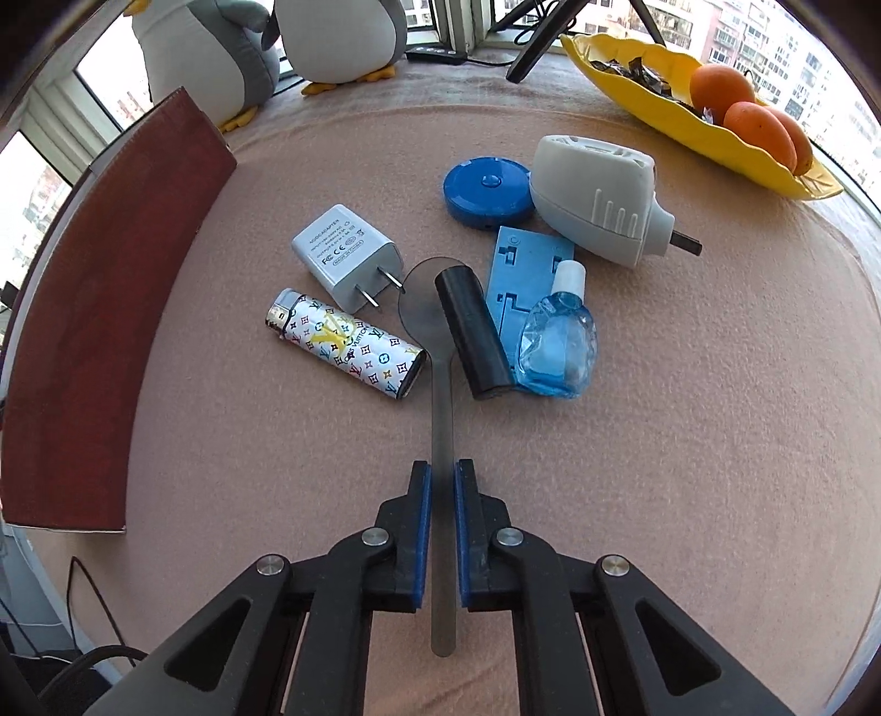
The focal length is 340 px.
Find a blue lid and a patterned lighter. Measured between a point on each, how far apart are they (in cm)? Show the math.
Blue lid: at (484, 190), depth ~ 15.1 cm
Patterned lighter: at (384, 361), depth ~ 13.3 cm
Difference across the image ~ 9.9 cm
Depth difference = 15.1 - 13.3 = 1.8 cm
Straight-line distance = sqrt(difference across the image**2 + depth difference**2) = sqrt(9.9**2 + 1.8**2) = 10.1 cm
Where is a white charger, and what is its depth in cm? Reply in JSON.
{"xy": [353, 259], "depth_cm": 13.5}
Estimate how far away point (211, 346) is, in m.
0.161
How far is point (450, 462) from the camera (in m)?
0.126
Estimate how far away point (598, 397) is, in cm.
13.0
